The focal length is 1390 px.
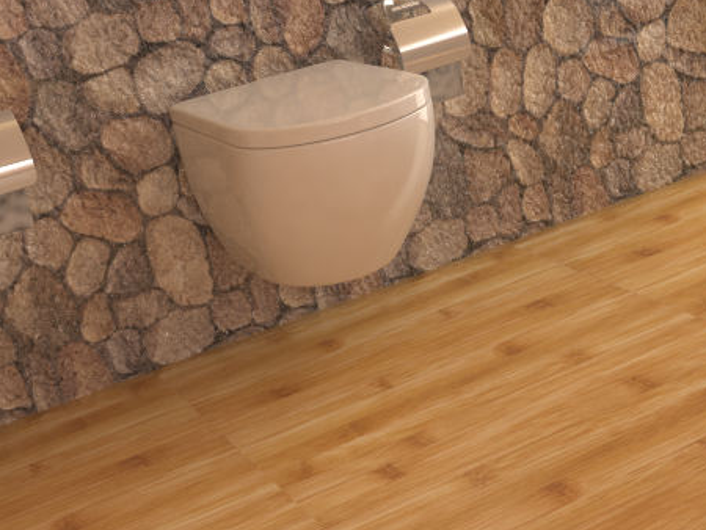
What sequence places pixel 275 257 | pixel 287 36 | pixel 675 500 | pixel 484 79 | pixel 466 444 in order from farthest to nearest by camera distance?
pixel 484 79 → pixel 287 36 → pixel 275 257 → pixel 466 444 → pixel 675 500

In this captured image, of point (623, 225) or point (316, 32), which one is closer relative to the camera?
point (316, 32)

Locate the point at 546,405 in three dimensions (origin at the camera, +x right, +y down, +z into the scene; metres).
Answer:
(0.32, 0.23, 2.29)

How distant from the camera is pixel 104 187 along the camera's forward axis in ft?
8.76

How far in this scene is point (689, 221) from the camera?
2.99 m

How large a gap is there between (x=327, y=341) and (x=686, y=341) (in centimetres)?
73

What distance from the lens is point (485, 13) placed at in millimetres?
2929

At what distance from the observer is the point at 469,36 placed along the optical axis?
9.60ft

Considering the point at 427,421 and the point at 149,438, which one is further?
the point at 149,438

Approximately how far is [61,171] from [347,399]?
0.68m

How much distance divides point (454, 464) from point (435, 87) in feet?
2.93

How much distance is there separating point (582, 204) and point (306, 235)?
37.1 inches

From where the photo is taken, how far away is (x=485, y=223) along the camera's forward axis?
9.97 ft

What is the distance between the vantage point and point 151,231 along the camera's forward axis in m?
2.73

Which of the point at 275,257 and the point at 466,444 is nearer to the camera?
the point at 466,444

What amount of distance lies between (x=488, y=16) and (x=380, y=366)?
82cm

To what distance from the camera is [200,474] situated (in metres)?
2.33

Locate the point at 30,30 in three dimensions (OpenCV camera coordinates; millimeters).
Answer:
(-575, -421, 2553)

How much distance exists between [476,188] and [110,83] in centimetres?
83

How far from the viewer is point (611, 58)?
3.09 metres

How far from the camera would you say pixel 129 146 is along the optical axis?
2673 mm

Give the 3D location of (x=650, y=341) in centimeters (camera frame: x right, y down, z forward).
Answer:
(53, 14, 244)

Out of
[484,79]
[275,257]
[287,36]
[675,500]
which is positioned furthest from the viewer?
[484,79]
